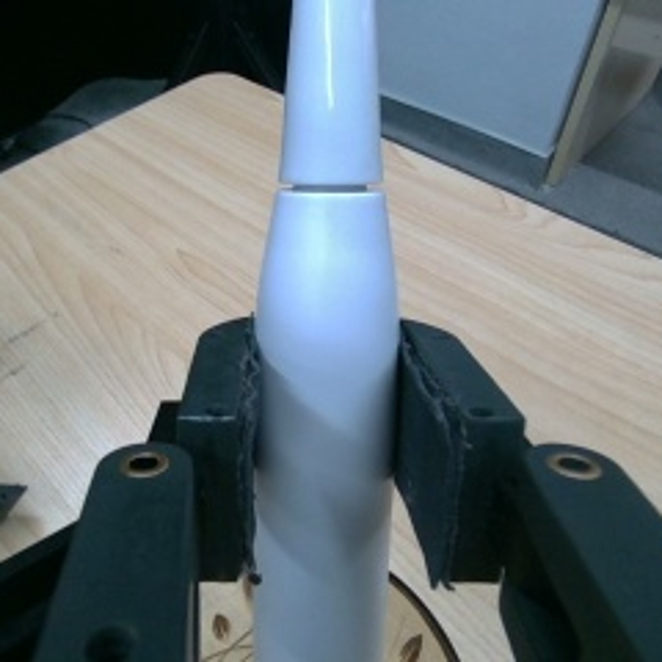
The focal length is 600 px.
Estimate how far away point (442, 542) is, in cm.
7.9
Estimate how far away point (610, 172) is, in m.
1.326
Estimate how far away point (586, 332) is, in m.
0.306
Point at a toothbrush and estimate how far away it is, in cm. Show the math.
Position in the image: (326, 299)
Edges: (257, 330), (398, 331)
Size in pixels = sqrt((398 - 257)**2 + (331 - 330)**2) = 141 px
Real size ~ 2.2 cm
Depth = focal length * real size / size in pixels = 600 * 2.2 / 141 = 9.4 cm
